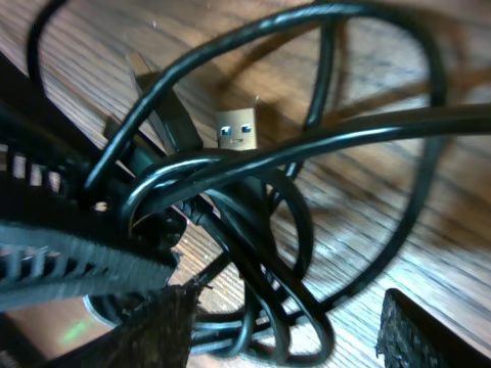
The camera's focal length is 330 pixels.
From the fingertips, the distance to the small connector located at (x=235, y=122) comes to 0.05m.
